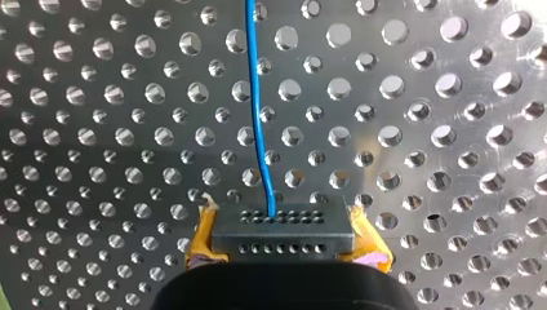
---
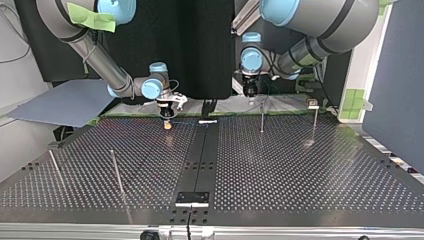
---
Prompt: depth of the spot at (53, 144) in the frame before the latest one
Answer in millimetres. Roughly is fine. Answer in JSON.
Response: {"answer_mm": 194}

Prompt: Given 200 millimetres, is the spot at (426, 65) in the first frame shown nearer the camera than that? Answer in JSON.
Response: {"answer": true}

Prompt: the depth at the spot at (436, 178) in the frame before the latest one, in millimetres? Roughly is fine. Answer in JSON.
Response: {"answer_mm": 162}

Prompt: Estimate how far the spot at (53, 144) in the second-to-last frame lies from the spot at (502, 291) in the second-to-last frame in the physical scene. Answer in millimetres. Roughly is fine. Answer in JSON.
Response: {"answer_mm": 224}

